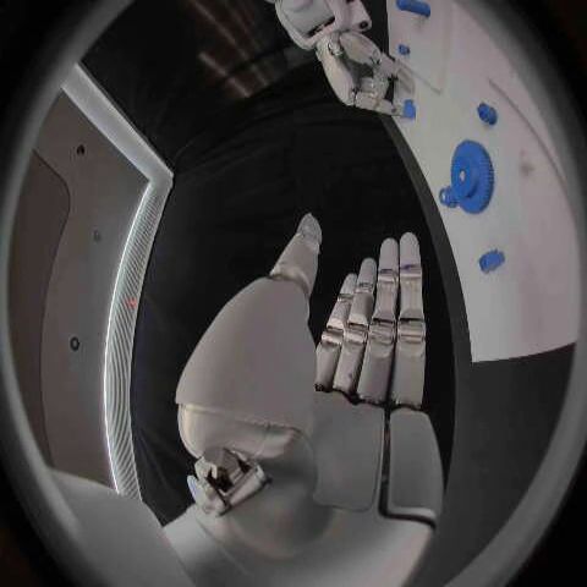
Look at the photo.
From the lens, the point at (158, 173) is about 110.6 centimeters away.
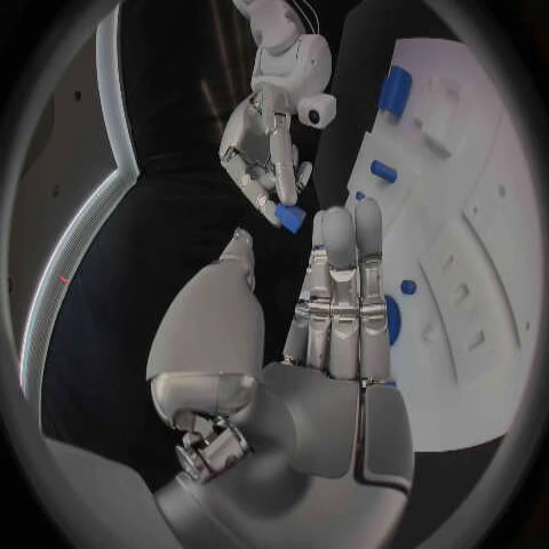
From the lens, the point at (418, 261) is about 14.0 centimeters away.
